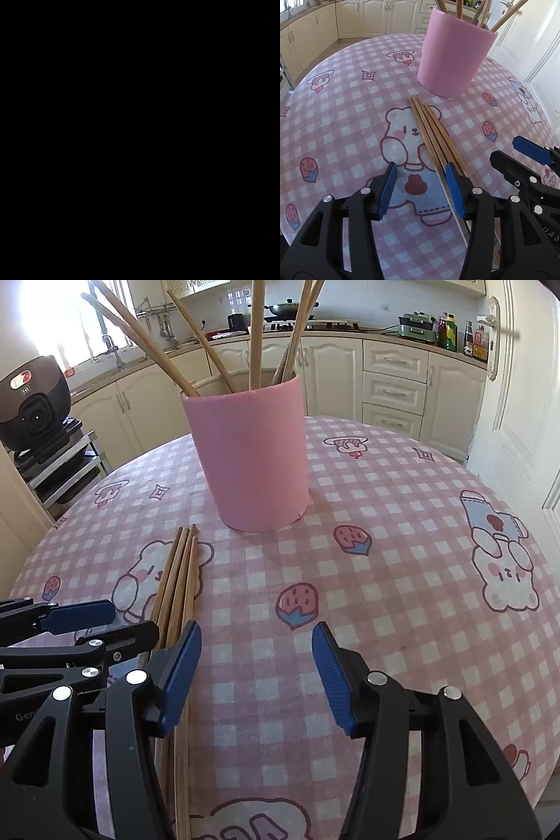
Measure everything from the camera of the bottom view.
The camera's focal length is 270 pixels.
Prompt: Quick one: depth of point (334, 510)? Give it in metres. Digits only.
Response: 0.212

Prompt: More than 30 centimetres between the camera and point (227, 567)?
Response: No.

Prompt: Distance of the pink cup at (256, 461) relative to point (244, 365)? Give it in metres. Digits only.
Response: 1.985

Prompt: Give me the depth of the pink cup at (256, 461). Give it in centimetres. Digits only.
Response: 15.6

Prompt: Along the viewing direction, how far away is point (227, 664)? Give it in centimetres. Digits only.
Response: 14.0

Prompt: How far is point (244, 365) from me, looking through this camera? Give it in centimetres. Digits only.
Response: 156.7

